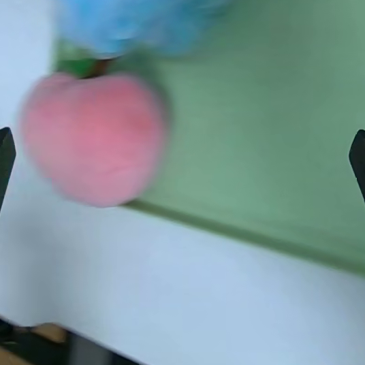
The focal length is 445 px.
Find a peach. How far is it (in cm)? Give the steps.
Location: (92, 137)
Edge pixels: (23, 139), (166, 141)
Apparent size = √((166 − 23)² + (141 − 139)²) = 143 px
Actual size ≈ 10.5 cm
Depth = focal length × actual size ÷ apparent size = 445 × 10.5 ÷ 143 = 32.7 cm
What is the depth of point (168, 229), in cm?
37.0
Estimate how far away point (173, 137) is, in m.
0.36
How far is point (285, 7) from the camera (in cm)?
31.6
